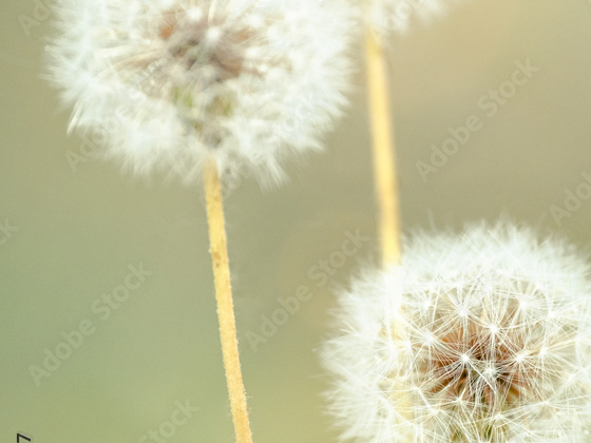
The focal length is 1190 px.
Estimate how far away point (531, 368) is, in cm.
16.3
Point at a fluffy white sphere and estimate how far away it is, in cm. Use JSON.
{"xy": [482, 365], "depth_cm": 16.1}
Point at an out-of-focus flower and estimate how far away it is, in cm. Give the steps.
Location: (199, 46)
Edges: (56, 23), (347, 70)
Apparent size = √((347 − 56)² + (70 − 23)²) = 295 px
True size ≈ 4.1 cm
Distance = focal length × true size / apparent size = 1190 × 4.1 / 295 = 16.5 cm
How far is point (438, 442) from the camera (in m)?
0.16
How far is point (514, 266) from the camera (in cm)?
17.5
